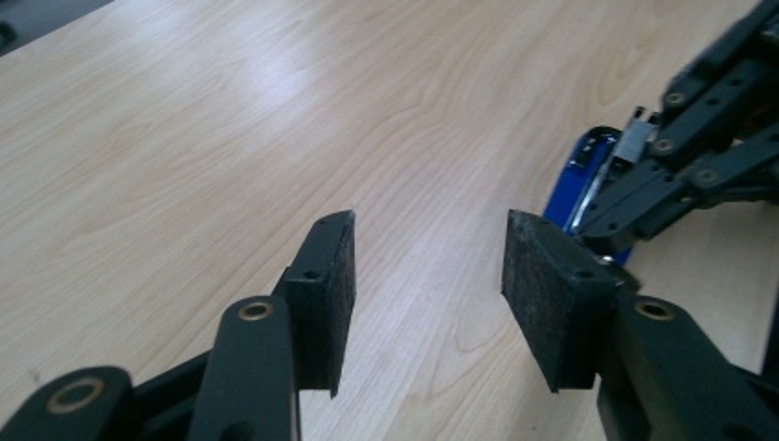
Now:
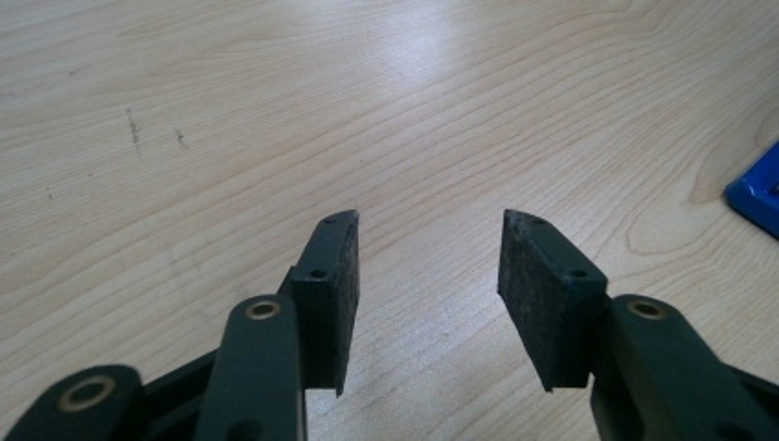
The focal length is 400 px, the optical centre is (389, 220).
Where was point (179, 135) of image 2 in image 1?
[34, 377]
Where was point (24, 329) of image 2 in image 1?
out of view
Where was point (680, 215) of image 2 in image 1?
[493, 303]
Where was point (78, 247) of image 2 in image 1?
out of view
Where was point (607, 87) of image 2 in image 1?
[419, 191]
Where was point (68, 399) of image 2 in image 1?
on the gripper
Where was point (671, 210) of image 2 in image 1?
[485, 301]
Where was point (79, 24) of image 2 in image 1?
out of view
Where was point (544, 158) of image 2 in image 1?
[383, 284]
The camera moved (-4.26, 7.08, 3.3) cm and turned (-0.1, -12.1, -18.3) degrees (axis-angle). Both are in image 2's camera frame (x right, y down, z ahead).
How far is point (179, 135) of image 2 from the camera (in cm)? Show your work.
Same point in image 1: (34, 377)
Lens distortion: small
With the camera's turn undone = (34, 377) rotated by (0.1, 12.1, 18.3) degrees = (137, 263)
Shift in y = 263 - 135 = 128 px
Pixels from centre = 263 - 220 = 43 px
Depth = (focal length · move down - pixels from centre · move ahead) / shift = (400 · 7.08 - 43 · 3.3) / 128 = (2832 - 141.9) / 128 = 2690.1 / 128 = 21.0 cm
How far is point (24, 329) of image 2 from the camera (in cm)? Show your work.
Same point in image 1: out of view, so can't triangulate
Depth ≈ 15.0 cm
